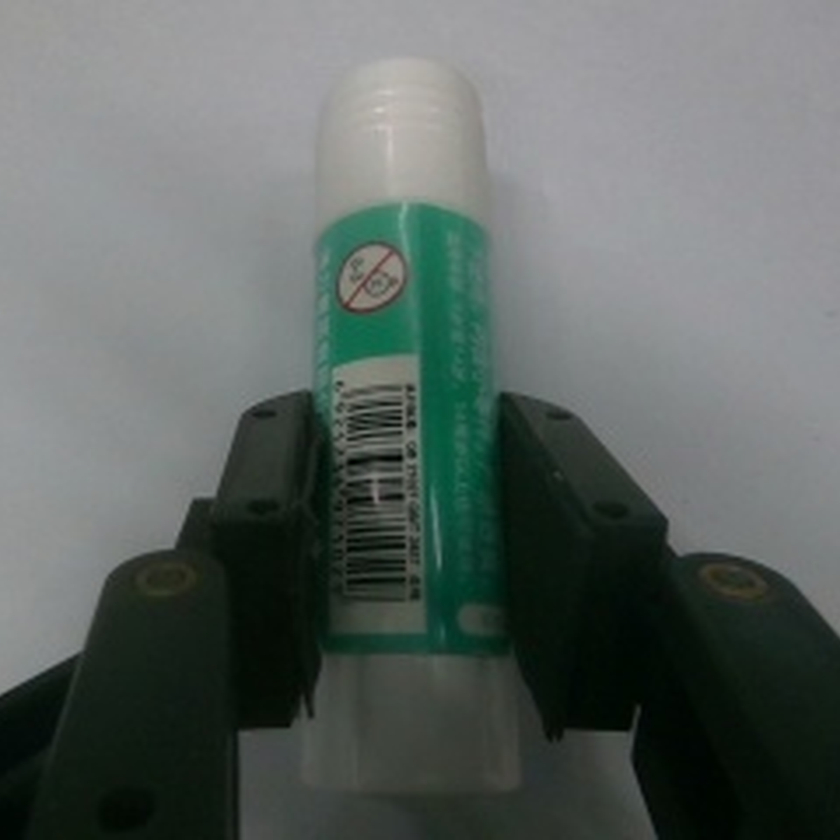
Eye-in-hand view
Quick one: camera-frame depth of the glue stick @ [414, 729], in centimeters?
7.1
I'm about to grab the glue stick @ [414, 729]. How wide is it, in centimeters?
1.8
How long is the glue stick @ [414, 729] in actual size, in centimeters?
8.2
